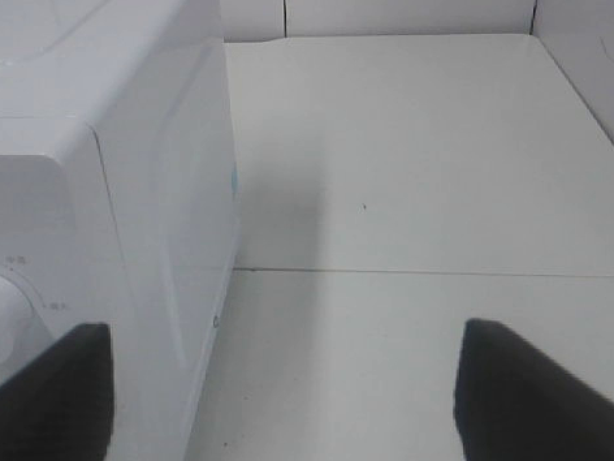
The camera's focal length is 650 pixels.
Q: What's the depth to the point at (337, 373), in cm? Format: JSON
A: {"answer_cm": 47.4}
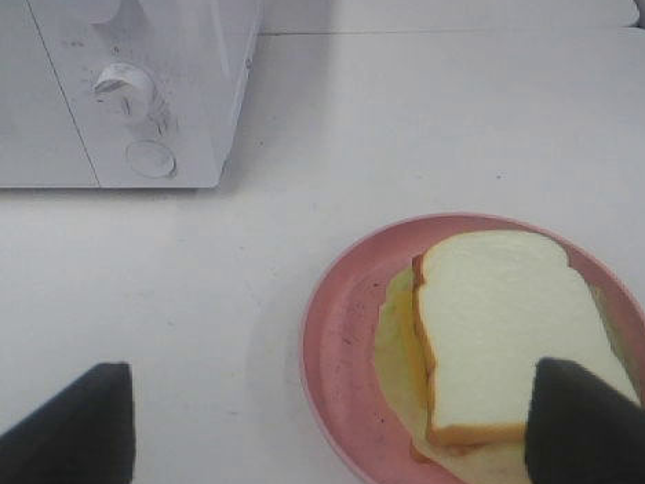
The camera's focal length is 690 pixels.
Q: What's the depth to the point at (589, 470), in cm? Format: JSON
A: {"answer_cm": 9.8}
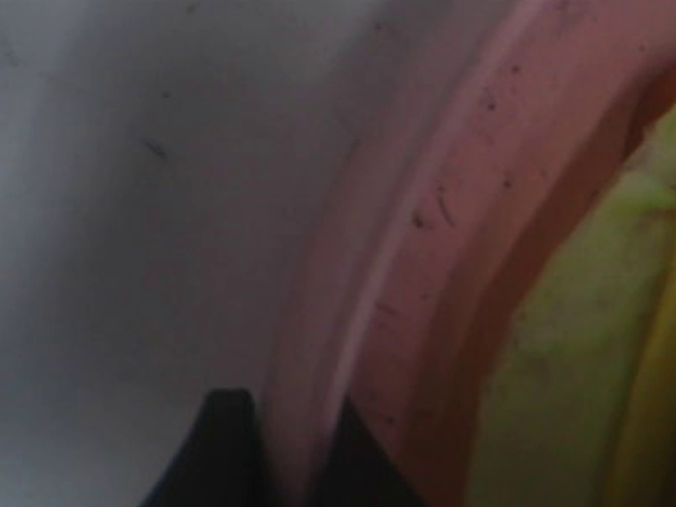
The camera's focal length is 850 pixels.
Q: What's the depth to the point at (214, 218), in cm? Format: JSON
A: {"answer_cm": 16.1}
